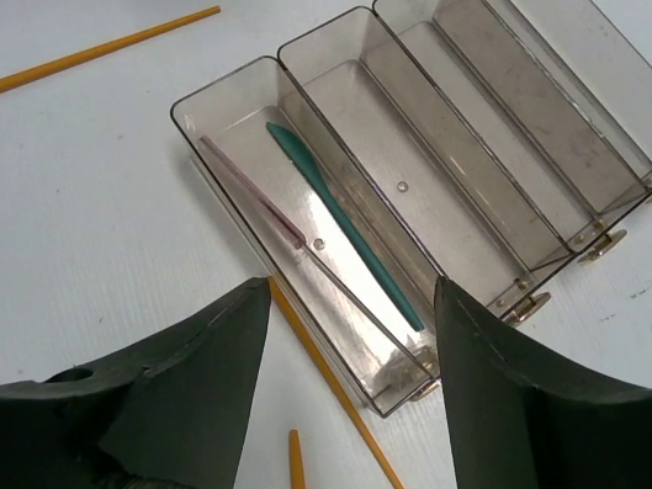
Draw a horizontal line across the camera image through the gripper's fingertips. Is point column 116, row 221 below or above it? above
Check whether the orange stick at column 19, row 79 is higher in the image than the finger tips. yes
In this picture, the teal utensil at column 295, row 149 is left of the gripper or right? left
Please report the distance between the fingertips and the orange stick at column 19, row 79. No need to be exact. about 343 mm
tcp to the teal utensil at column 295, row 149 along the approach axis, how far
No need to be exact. about 197 mm
